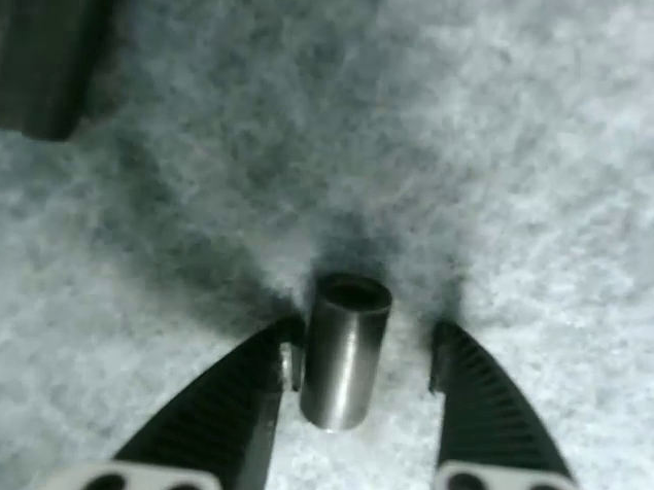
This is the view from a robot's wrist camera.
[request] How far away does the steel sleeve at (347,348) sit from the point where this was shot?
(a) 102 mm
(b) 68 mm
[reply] (a) 102 mm
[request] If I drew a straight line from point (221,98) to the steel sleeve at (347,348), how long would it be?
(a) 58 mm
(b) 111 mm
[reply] (a) 58 mm
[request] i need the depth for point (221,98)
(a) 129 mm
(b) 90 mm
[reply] (b) 90 mm
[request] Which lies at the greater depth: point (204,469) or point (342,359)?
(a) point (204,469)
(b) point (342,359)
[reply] (b) point (342,359)
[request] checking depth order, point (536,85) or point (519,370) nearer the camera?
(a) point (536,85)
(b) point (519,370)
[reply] (a) point (536,85)
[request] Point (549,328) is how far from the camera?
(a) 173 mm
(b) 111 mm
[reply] (b) 111 mm
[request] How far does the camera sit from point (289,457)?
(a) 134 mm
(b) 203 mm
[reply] (a) 134 mm
